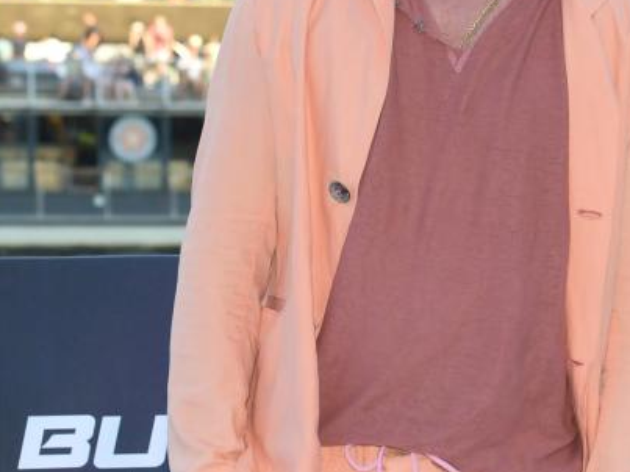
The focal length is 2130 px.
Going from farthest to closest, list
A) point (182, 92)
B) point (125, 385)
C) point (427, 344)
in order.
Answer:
1. point (182, 92)
2. point (125, 385)
3. point (427, 344)

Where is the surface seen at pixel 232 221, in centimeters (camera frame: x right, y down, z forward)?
(-11, -2, 293)

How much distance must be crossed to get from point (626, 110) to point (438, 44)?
28 centimetres

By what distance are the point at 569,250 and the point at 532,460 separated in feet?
0.95

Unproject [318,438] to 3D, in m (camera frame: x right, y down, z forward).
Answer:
(0.00, 0.27, 2.90)

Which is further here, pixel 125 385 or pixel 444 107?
pixel 125 385

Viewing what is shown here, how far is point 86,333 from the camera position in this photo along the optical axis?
181 inches

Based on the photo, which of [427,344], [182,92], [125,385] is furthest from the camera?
[182,92]

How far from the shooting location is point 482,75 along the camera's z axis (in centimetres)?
289

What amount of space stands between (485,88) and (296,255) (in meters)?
0.34

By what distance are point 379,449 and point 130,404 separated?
5.82ft

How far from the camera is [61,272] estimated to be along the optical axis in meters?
4.57

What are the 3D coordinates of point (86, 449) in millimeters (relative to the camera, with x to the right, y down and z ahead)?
(-484, 453, 4619)

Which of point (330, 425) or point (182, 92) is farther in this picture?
point (182, 92)

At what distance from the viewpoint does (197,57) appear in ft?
105

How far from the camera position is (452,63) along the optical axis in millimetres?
2918

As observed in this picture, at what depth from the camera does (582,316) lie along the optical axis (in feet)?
9.62

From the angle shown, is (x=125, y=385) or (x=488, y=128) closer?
(x=488, y=128)

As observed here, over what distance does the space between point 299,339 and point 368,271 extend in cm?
13

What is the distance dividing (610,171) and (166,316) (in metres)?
1.86

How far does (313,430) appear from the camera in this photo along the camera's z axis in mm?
2862

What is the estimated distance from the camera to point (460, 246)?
2.86m

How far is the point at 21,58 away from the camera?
31709 mm
